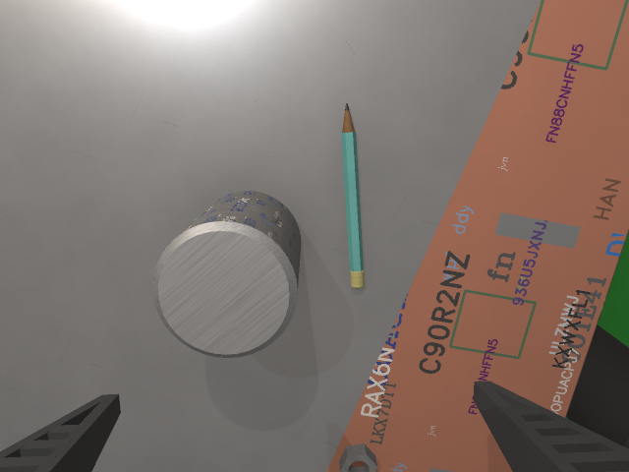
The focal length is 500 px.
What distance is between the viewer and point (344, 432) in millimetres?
396

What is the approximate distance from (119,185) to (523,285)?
11.80 inches

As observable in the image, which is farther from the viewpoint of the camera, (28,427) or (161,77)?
(28,427)

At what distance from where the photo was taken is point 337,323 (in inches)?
14.72

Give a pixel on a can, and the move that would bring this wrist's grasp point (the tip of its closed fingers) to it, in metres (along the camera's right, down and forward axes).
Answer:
(231, 276), offset (-0.037, -0.028, 0.098)

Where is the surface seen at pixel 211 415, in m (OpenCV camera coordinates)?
(-0.081, 0.141, 0.391)

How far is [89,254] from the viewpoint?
36.0cm

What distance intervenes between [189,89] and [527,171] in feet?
0.78

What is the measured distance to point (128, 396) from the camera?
1.270 ft

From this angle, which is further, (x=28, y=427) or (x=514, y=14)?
(x=28, y=427)

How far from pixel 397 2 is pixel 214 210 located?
0.18 metres

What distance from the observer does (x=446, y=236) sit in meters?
0.36

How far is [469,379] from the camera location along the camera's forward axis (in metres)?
0.39

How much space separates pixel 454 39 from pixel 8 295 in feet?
1.19

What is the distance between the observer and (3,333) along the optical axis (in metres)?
0.37

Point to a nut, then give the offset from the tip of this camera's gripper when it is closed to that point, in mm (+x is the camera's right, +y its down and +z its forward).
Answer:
[358, 455], offset (38, 121, 235)

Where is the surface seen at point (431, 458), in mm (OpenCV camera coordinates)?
(95, 180, 403)

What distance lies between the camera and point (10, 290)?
366 millimetres

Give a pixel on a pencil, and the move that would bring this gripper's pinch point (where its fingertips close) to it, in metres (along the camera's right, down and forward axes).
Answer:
(352, 201), offset (0.031, -0.073, 0.192)

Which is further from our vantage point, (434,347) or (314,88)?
(434,347)
